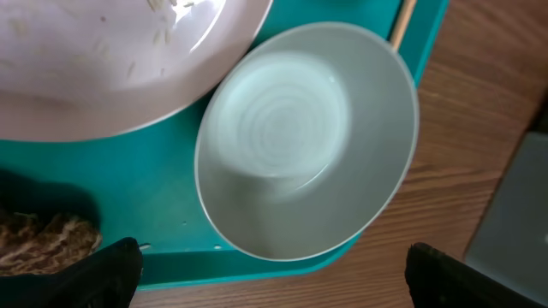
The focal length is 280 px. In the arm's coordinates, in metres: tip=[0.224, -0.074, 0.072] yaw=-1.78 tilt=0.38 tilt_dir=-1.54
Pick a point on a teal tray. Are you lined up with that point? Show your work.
Teal tray: at (171, 213)
Spot straight below the gripper: (226, 171)
Gap right in the image ≈ -0.033 m
Gap up in the image ≈ -0.028 m
Image right, in the arm's axes = (cos(yaw), sin(yaw)) = (cos(-1.78), sin(-1.78)) = (-0.208, -0.978)
Image up, in the arm's axes = (-sin(yaw), cos(yaw)) = (0.978, -0.208)
Move = gap right * image right + gap up * image up = -0.033 * (-0.208, -0.978) + (-0.028) * (0.978, -0.208) = (-0.021, 0.038) m
Target = tip + move = (0.224, -0.074) + (-0.021, 0.038) = (0.203, -0.036) m
Length of the move = sqrt((-0.021)^2 + 0.038^2) = 0.043 m
Lined up (within 0.02 m)? 0.043 >= 0.02, so no
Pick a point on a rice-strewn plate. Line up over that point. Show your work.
Rice-strewn plate: at (102, 77)
Spot straight below the gripper: (226, 171)
Gap right in the image ≈ -0.054 m
Gap up in the image ≈ 0.053 m
Image right, in the arm's axes = (cos(yaw), sin(yaw)) = (cos(-1.78), sin(-1.78)) = (-0.208, -0.978)
Image up, in the arm's axes = (-sin(yaw), cos(yaw)) = (0.978, -0.208)
Move = gap right * image right + gap up * image up = -0.054 * (-0.208, -0.978) + 0.053 * (0.978, -0.208) = (0.063, 0.042) m
Target = tip + move = (0.224, -0.074) + (0.063, 0.042) = (0.287, -0.032) m
Length of the move = sqrt(0.063^2 + 0.042^2) = 0.076 m
Lined up before moving (within 0.02 m)? 0.076 >= 0.02, so no
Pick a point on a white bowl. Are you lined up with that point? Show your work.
White bowl: at (309, 136)
Spot straight below the gripper: (226, 171)
Gap right in the image ≈ 0.056 m
Gap up in the image ≈ 0.013 m
Image right, in the arm's axes = (cos(yaw), sin(yaw)) = (cos(-1.78), sin(-1.78)) = (-0.208, -0.978)
Image up, in the arm's axes = (-sin(yaw), cos(yaw)) = (0.978, -0.208)
Move = gap right * image right + gap up * image up = 0.056 * (-0.208, -0.978) + 0.013 * (0.978, -0.208) = (0.001, -0.057) m
Target = tip + move = (0.224, -0.074) + (0.001, -0.057) = (0.225, -0.131) m
Length of the move = sqrt(0.001^2 + (-0.057)^2) = 0.057 m
Lined up (within 0.02 m)? 0.057 >= 0.02, so no
